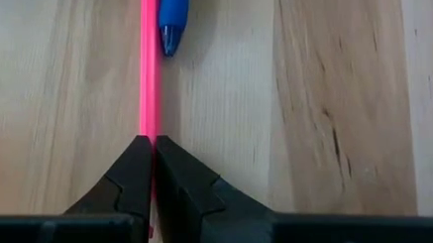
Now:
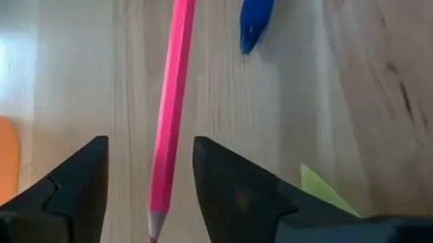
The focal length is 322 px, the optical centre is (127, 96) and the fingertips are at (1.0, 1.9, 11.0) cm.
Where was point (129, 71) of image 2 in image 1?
[64, 72]
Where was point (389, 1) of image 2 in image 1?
[329, 51]
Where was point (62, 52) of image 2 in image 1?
out of view
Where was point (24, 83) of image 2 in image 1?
out of view
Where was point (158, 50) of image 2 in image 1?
[101, 54]
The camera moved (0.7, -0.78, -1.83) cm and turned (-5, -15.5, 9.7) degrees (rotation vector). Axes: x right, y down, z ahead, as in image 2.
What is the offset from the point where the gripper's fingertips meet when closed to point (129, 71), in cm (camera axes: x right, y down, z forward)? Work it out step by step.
Match in image 1: (64, 72)
Lens distortion: small
Without the rotation = (64, 72) rotated by (5, 15.5, -9.7) degrees = (146, 48)
Parallax in y = 48 - 71 = -23 px
Pixels from centre = 48 - 96 = -48 px
Depth = (focal length * move down - pixels from centre * move ahead) / parallax = (322 * (-0.78) - (-48) * (-1.83)) / (-23) = (-251.16 - 87.84) / (-23) = -339 / (-23) = 14.7 cm
Right of the camera = (x - centre x) * depth / focal length = (129 - 127) * 14.7 / 322 = 0.1 cm
Down from the camera = (y - centre y) * depth / focal length = (71 - 96) * 14.7 / 322 = -1.1 cm
From the fingertips = (right, down, depth) - fingertips = (0.1, -1.1, 14.7) - (1.0, 1.9, 11.0) = (-0.9, -3.0, 3.7) cm
Between the fingers? no
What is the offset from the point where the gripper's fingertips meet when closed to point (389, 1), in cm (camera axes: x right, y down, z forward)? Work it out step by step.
Match in image 1: (329, 51)
Lens distortion: small
Without the rotation = (329, 51) rotated by (5, 15.5, -9.7) degrees = (469, -45)
Parallax in x = 469 - 389 = 80 px
Pixels from centre = 469 - 127 = 342 px
Depth = (focal length * move right - pixels from centre * move ahead) / parallax = (322 * 0.7 - 342 * (-1.83)) / 80 = (225.4 - (-625.86)) / 80 = 851.26 / 80 = 10.6 cm
Right of the camera: about 8.8 cm
Down from the camera: about -3.2 cm
From the fingertips = (right, down, depth) - fingertips = (8.8, -3.2, 10.6) - (1.0, 1.9, 11.0) = (7.8, -5.1, -0.4) cm
Between the fingers? no
